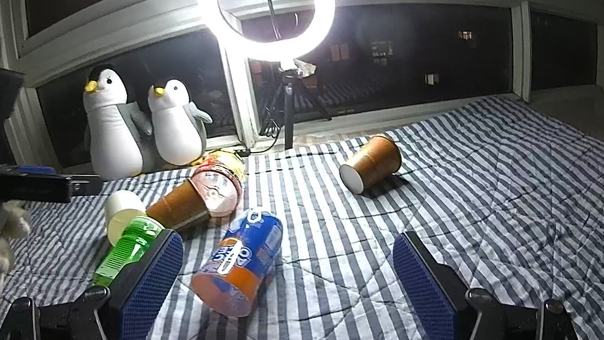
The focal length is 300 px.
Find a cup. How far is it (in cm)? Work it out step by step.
Pixel: (379, 158)
Edges: (347, 187), (395, 143)
Size in pixels = sqrt((395 - 347)^2 + (187 - 143)^2) = 65 px
True size: about 10.6 cm
Distance = focal length * true size / size in pixels = 300 * 10.6 / 65 = 48.9 cm
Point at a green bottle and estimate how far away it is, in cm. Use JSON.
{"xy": [143, 229], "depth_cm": 34.8}
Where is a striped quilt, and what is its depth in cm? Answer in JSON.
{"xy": [536, 212], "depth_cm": 30.7}
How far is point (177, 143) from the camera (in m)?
0.67
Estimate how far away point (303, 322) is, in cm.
26.2
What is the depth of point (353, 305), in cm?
27.0
